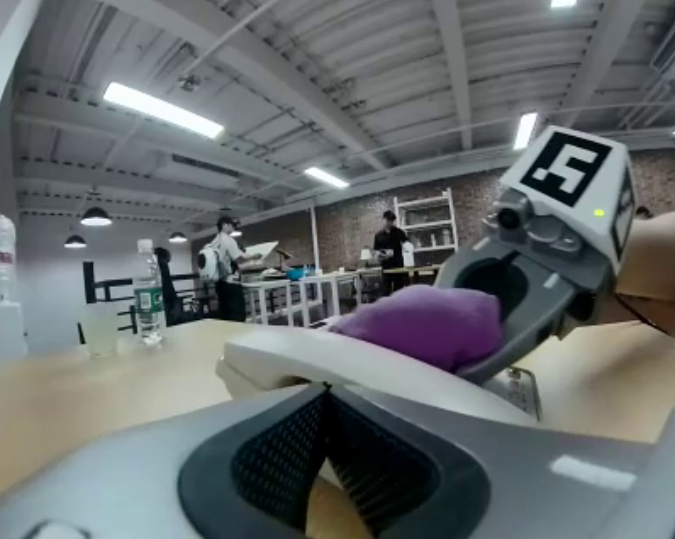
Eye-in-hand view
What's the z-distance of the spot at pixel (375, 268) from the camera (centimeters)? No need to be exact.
Estimated at 342 cm.
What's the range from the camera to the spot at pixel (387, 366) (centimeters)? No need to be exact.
Approximately 11 cm.
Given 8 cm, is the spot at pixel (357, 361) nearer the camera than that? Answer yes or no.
No.
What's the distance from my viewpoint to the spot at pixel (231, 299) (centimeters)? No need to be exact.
Approximately 256 cm.
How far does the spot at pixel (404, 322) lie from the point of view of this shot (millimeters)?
Roughly 137 mm.
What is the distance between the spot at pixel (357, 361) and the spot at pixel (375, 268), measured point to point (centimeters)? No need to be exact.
Straight line: 334 cm.
